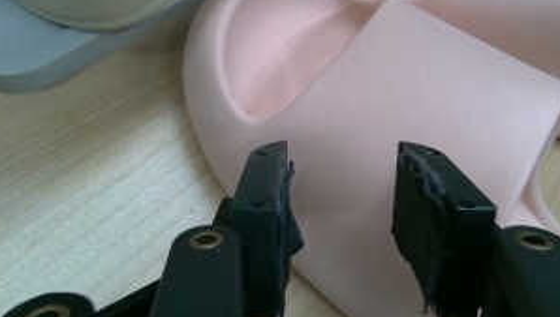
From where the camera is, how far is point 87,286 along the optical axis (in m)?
0.139

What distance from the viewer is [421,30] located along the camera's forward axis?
0.142 m

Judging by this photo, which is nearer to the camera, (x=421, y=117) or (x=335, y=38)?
(x=421, y=117)

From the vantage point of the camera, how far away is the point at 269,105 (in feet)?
0.533

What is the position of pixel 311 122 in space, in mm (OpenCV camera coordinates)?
(9, -11, 121)

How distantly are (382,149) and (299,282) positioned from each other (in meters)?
0.074

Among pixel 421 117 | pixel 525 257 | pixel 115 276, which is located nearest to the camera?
pixel 525 257

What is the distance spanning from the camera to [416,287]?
11.5cm

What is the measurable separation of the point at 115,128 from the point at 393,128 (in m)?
0.110

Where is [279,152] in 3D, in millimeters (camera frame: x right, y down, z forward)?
(0, -1, 101)

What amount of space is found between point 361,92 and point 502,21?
0.357 ft

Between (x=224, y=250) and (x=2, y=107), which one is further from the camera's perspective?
(x=2, y=107)

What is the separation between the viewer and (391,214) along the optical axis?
10.8 cm

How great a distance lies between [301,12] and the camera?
0.573 feet

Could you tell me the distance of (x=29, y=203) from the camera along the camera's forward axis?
0.145 meters

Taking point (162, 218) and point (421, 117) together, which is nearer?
point (421, 117)

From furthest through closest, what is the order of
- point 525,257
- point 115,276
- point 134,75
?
1. point 134,75
2. point 115,276
3. point 525,257

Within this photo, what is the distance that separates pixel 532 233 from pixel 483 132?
0.145 feet

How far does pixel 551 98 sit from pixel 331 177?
0.066 m

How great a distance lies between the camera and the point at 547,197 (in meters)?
0.214

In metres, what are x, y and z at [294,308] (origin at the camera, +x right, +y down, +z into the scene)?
(0.006, 0.058, 0.154)

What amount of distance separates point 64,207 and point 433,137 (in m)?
0.126

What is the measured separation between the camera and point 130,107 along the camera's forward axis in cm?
17.0
